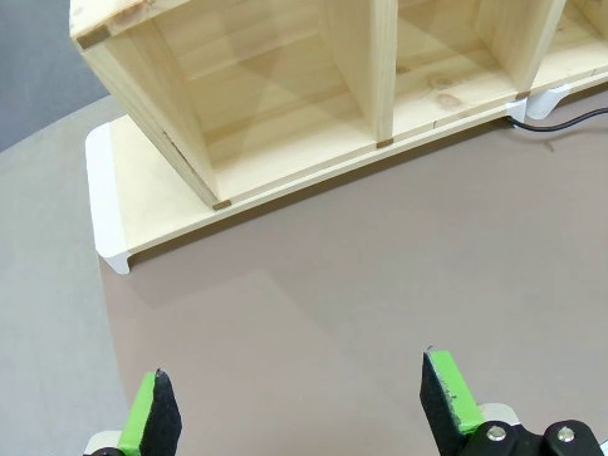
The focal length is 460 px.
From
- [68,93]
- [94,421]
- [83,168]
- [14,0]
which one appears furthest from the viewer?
[14,0]

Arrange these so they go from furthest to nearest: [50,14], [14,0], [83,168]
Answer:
[14,0]
[50,14]
[83,168]

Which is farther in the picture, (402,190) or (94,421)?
(94,421)

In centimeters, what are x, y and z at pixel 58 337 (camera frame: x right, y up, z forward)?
(-86.5, -37.8, 141.1)

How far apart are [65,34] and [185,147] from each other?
2.106 metres

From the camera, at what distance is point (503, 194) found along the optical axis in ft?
1.696

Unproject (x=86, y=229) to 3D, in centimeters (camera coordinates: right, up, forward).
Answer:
(-79.7, -0.2, 154.0)

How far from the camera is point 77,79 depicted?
1814 mm

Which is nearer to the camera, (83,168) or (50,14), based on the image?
(83,168)

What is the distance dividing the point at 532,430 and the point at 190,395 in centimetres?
38.8

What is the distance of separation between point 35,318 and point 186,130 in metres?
1.403

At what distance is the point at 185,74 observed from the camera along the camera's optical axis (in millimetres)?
538

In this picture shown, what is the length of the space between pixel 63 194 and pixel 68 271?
1.068ft

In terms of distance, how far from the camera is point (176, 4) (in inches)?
9.72

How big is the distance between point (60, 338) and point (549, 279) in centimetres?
150.6

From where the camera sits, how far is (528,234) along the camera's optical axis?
0.496 m

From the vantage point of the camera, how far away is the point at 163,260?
21.72 inches

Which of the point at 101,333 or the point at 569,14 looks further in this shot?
the point at 101,333

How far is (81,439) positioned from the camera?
1.277 meters

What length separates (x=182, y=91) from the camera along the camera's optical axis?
48.2 centimetres

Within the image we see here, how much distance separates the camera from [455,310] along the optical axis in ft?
1.578

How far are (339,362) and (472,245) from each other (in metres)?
0.202

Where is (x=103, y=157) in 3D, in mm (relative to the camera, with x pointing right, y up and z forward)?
(-262, 92, 553)
